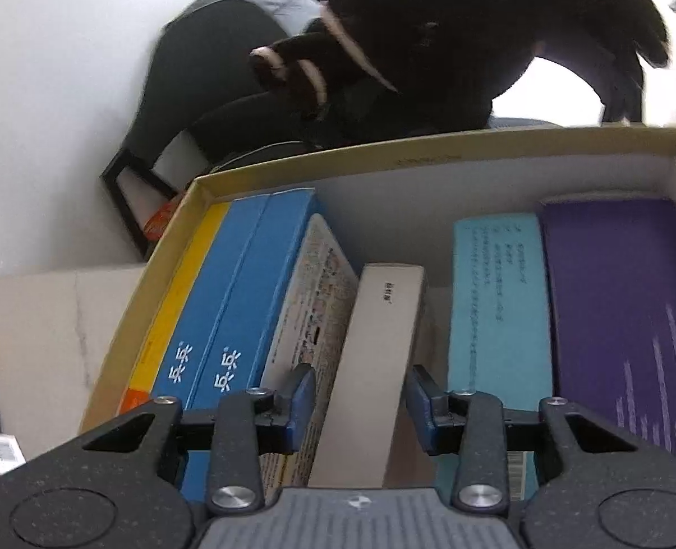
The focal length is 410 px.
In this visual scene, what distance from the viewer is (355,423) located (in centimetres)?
15.6

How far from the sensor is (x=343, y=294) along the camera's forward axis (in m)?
0.20

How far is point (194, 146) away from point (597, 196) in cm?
114.8

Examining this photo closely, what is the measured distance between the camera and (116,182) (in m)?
0.86

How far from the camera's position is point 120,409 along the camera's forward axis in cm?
15.8

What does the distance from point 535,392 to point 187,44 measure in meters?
0.98

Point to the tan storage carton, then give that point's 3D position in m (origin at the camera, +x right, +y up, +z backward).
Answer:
(467, 146), at (0.053, 0.054, -0.163)

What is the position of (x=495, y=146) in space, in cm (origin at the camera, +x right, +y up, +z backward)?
(6.4, 5.3, -15.9)

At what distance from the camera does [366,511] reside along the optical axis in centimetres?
5.3

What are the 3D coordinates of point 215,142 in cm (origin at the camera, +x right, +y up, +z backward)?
(-33.9, 36.1, -108.3)

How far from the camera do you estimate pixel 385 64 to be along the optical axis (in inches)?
24.75

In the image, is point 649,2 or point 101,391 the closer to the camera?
point 101,391

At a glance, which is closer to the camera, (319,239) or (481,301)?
(481,301)

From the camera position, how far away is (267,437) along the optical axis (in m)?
0.10

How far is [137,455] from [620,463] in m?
0.09

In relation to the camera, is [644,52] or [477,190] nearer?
[477,190]

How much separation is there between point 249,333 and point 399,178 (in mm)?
93

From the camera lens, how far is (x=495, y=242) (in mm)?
169
